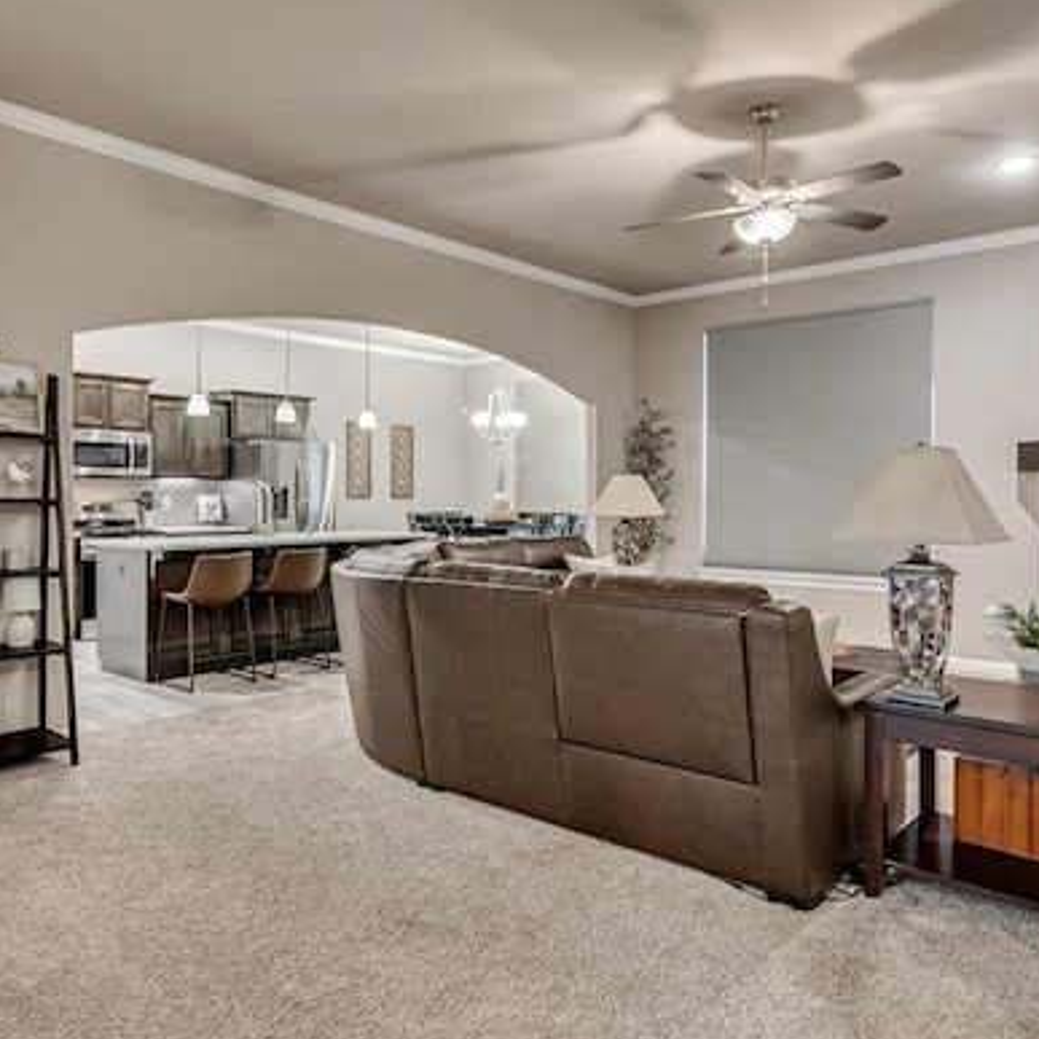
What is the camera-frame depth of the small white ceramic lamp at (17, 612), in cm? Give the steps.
Edges: (22, 577), (17, 648)
True size across the view ≈ 31.4 cm
Size in the image = √((22 − 17)² + (648 − 577)²) = 71 px
Focal length ≈ 950 px
Distance = focal length × true size ÷ size in the image = 950 × 31.4 ÷ 71 = 420.1 cm
